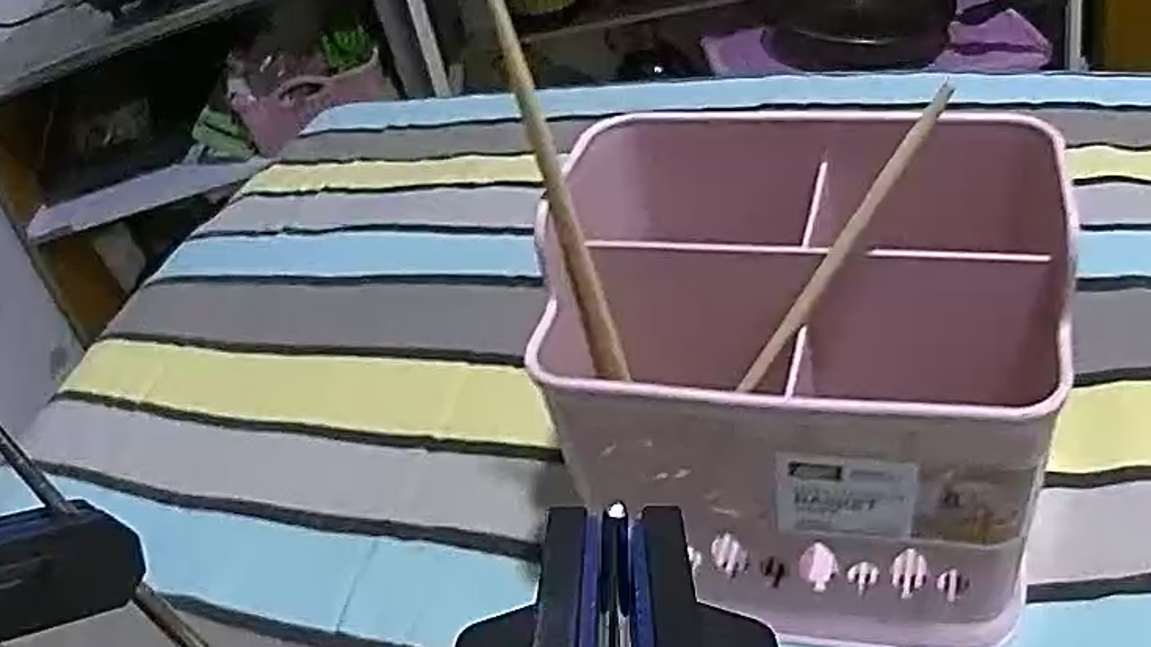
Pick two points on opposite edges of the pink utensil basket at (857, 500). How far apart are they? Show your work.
True size ~ 16.7 cm
Opposite edges: (788, 637), (807, 114)
Size in the image = sqrt((807 - 788)**2 + (637 - 114)**2) = 523 px
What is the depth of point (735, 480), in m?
0.260
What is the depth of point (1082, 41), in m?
1.504
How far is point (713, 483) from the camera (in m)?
0.264
